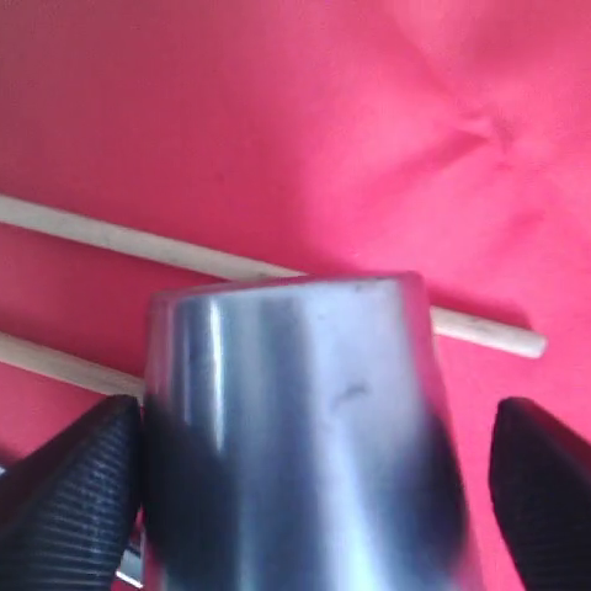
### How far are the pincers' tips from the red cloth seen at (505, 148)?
~96 millimeters.

